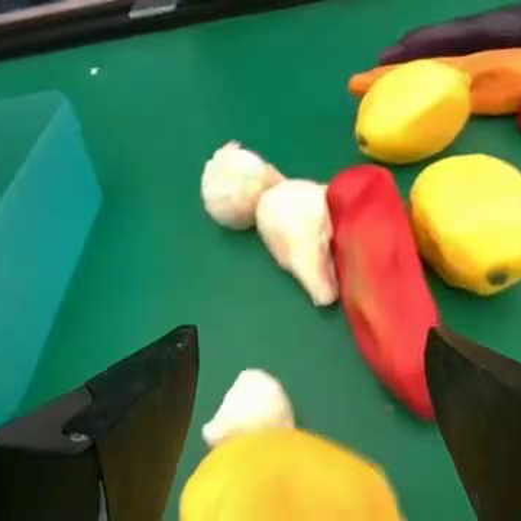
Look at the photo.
the yellow lemon at pixel <473, 201> compared to the small white garlic at pixel <238, 175>, nearer - the yellow lemon
the red pepper at pixel <387, 297> width across - 0.035 metres
camera range to the red pepper at pixel <387, 297> - 0.180 metres
